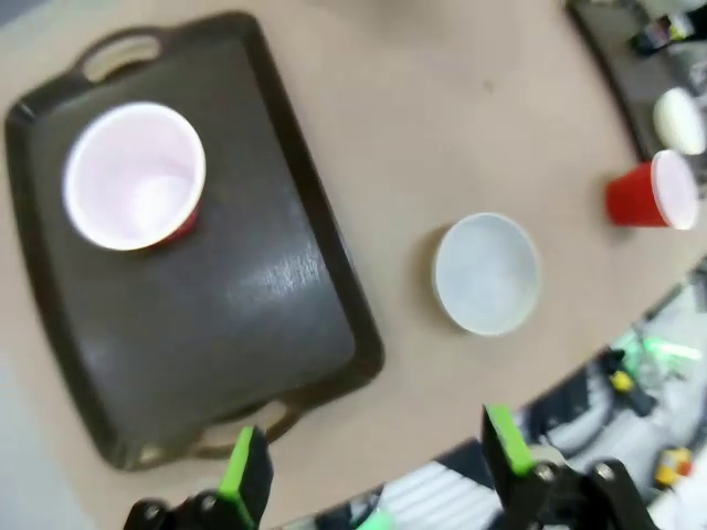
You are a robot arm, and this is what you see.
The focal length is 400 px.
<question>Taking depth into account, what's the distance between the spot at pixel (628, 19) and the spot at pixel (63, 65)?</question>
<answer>896 millimeters.</answer>
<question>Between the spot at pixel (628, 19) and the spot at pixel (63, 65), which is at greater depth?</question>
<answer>The spot at pixel (628, 19).</answer>
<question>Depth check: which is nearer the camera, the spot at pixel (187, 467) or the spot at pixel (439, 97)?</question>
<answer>The spot at pixel (187, 467).</answer>
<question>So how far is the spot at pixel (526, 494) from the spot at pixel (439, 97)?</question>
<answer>410 millimeters.</answer>
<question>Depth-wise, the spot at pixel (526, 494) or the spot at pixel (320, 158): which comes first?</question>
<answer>The spot at pixel (526, 494).</answer>
